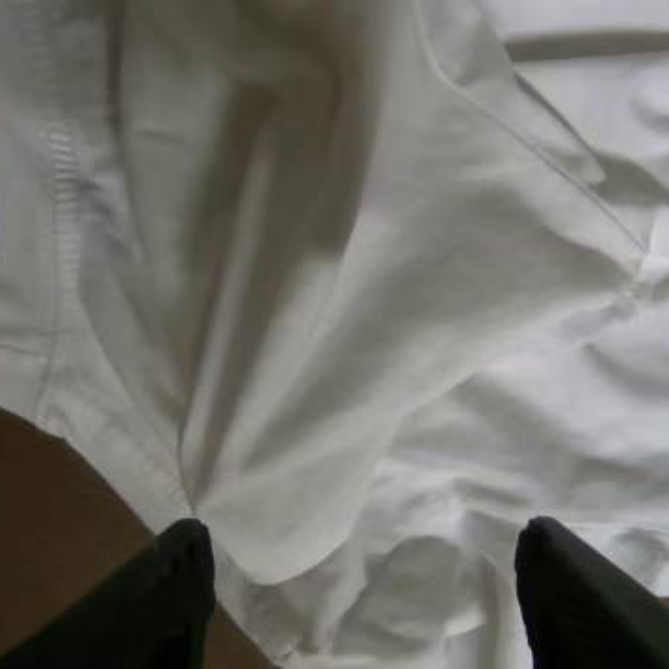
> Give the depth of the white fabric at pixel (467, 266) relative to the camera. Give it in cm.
about 16.7 centimetres
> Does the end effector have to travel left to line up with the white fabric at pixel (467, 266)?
no
